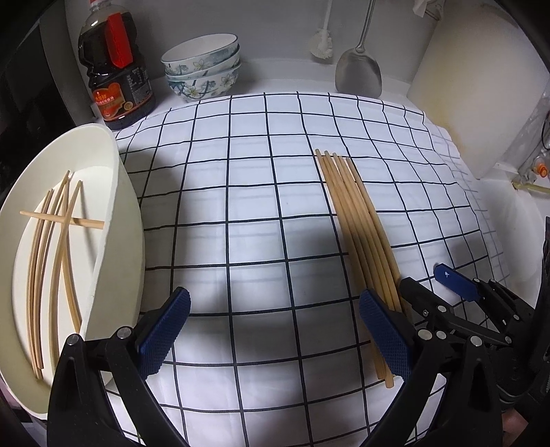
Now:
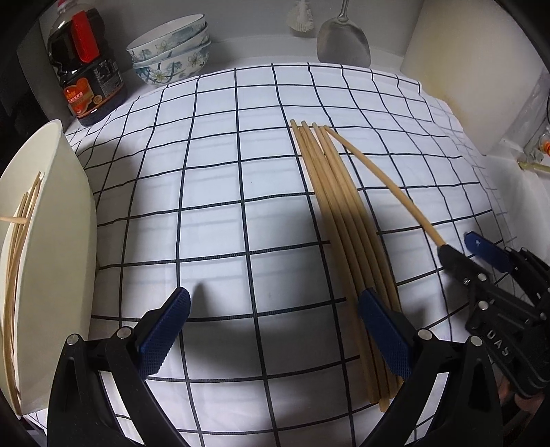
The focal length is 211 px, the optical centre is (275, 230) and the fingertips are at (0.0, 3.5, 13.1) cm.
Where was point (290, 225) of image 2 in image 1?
[319, 239]
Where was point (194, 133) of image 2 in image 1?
[232, 154]
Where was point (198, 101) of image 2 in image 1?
[233, 123]
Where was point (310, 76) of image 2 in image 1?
[330, 106]
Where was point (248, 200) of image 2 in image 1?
[285, 218]
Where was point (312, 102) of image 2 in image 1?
[332, 132]
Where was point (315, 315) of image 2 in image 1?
[337, 308]
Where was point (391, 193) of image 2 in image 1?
[394, 216]
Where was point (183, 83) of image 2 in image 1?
[215, 102]
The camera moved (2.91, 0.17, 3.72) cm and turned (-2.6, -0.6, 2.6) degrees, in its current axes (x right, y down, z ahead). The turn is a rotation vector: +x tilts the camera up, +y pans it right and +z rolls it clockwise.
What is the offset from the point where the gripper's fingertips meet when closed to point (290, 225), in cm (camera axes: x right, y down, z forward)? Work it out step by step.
In image 1: (319, 239)
Lens distortion: small
Without the rotation = (319, 239) rotated by (2.6, 0.6, -2.6) degrees = (321, 227)
Parallax in x = 321 - 290 = 31 px
Pixels from centre = 321 - 275 = 46 px
Depth = (focal length * move right - pixels from centre * move ahead) / parallax = (211 * 2.91 - 46 * 3.72) / 31 = (614.01 - 171.12) / 31 = 442.89 / 31 = 14.3 cm
Right of the camera = (x - centre x) * depth / focal length = (290 - 275) * 14.3 / 211 = 1.0 cm
Down from the camera = (y - centre y) * depth / focal length = (225 - 230) * 14.3 / 211 = -0.3 cm
Offset = (right, down, depth) - fingertips = (1.0, -0.3, 14.3) - (0.0, 3.5, 13.1) = (1.0, -3.8, 1.2) cm
Would the fingertips close on that exact spot? no
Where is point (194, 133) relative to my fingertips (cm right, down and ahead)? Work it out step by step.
In image 1: (232, 154)
Lens distortion: too large to triangulate
Depth by eye: about 17.7 cm
Right of the camera: about -7.7 cm
Down from the camera: about -9.2 cm
Offset = (right, down, depth) - fingertips = (-7.7, -9.2, 17.7) - (0.0, 3.5, 13.1) = (-7.7, -12.7, 4.6) cm
Would the fingertips close on that exact spot? no
